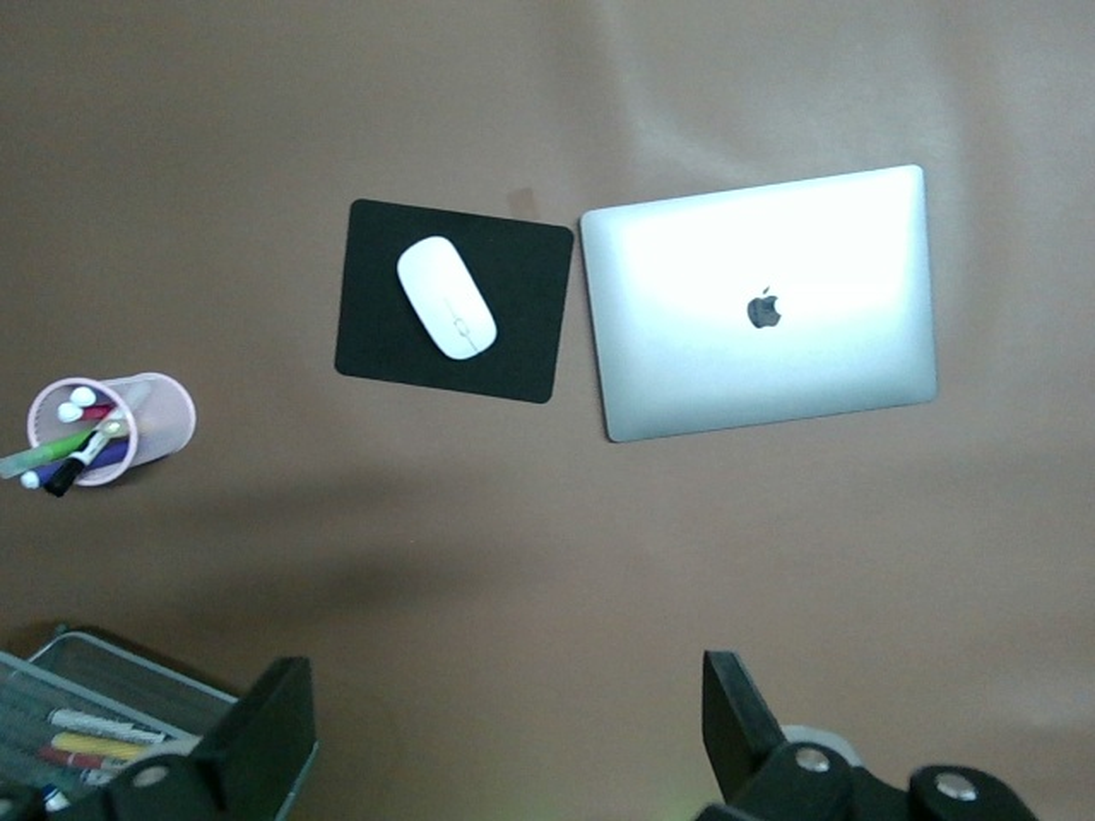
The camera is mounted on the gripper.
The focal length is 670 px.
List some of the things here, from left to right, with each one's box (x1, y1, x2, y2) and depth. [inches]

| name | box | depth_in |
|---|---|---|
| marker pen | [0, 429, 92, 479] | 20.7 |
| marker pen | [21, 440, 128, 489] | 21.9 |
| pink pen holder | [27, 373, 197, 486] | 23.3 |
| mesh metal tray | [29, 631, 236, 735] | 25.0 |
| marker pen | [38, 746, 128, 771] | 24.6 |
| marker pen | [43, 410, 125, 498] | 20.8 |
| marker pen | [48, 708, 168, 744] | 24.4 |
| marker pen | [51, 732, 147, 761] | 24.4 |
| marker pen | [56, 402, 115, 424] | 20.0 |
| marker pen | [70, 385, 111, 407] | 20.2 |
| black mouse pad | [335, 200, 573, 402] | 23.8 |
| white computer mouse | [397, 236, 498, 359] | 23.1 |
| silver laptop | [582, 166, 936, 441] | 23.3 |

